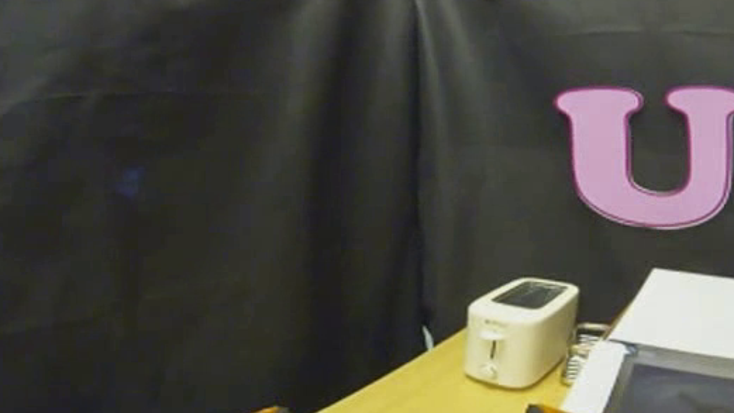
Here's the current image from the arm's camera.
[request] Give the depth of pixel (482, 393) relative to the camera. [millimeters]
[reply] Approximately 625mm.
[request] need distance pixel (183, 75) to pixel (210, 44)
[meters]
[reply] Approximately 0.075m.
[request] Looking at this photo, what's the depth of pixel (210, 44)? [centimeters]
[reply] Approximately 65.5cm.
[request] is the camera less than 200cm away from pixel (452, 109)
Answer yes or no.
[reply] Yes.
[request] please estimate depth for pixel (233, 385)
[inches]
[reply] Approximately 27.3in.
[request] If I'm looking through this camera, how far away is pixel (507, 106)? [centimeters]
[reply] Approximately 78.4cm.
